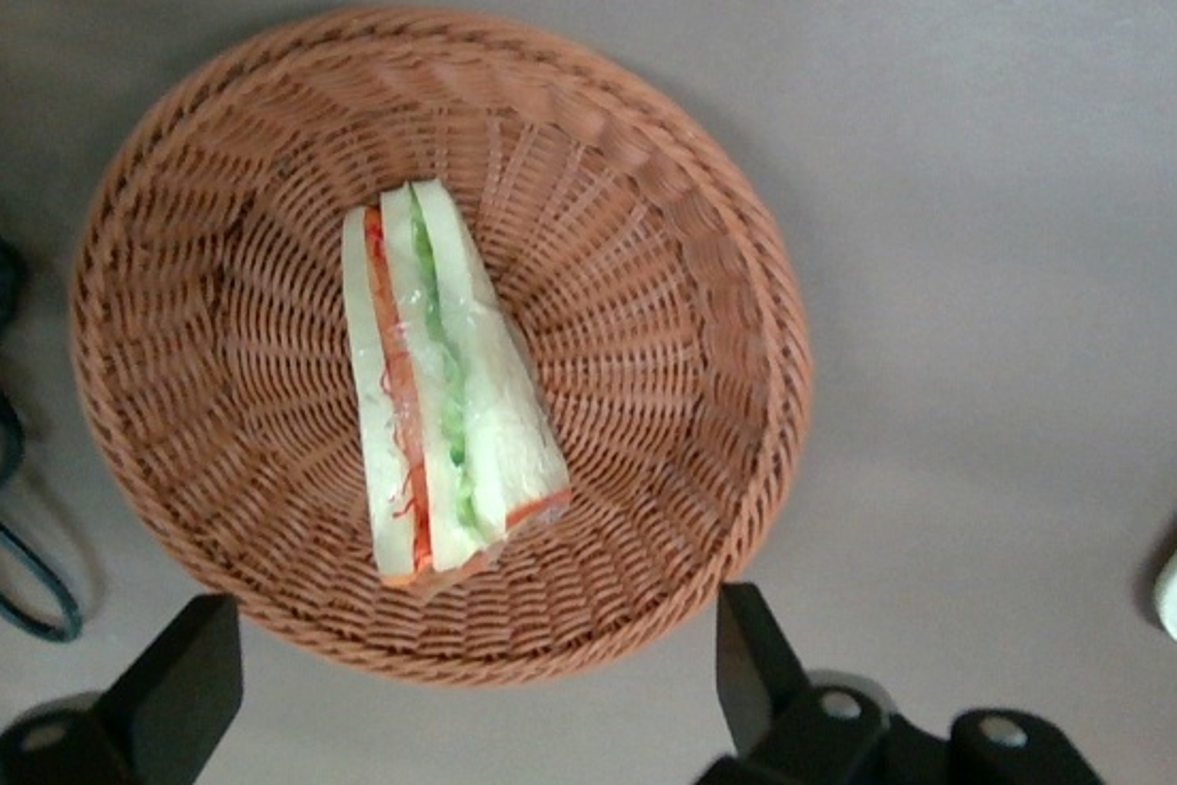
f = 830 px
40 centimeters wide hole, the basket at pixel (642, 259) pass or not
yes

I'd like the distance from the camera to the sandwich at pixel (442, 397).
28.1 centimeters

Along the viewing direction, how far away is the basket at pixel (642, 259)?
34.4 centimeters

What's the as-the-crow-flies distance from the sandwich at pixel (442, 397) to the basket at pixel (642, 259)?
10.7 centimeters

